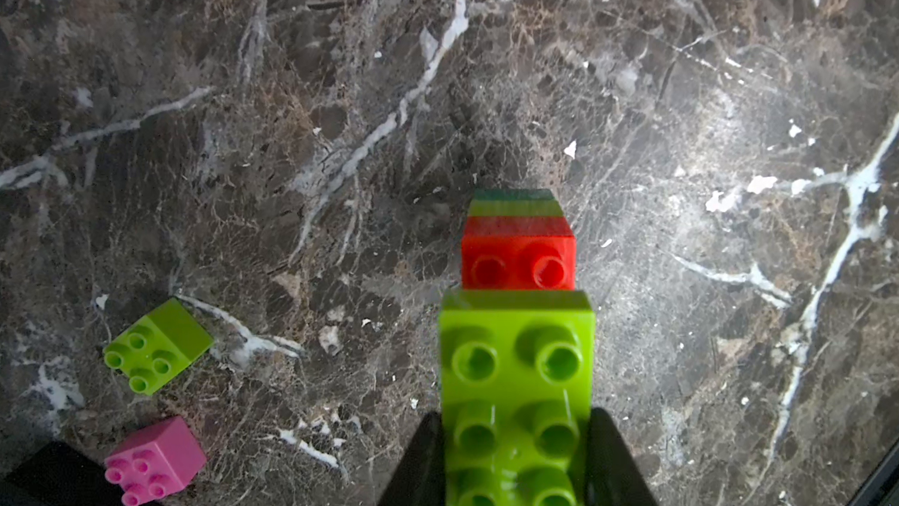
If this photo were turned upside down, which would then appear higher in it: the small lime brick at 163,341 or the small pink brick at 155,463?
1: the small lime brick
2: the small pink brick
2: the small pink brick
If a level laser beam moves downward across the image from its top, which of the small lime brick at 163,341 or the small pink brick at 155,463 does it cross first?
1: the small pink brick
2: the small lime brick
2: the small lime brick
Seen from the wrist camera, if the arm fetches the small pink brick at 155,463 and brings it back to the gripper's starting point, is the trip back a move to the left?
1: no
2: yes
1: no
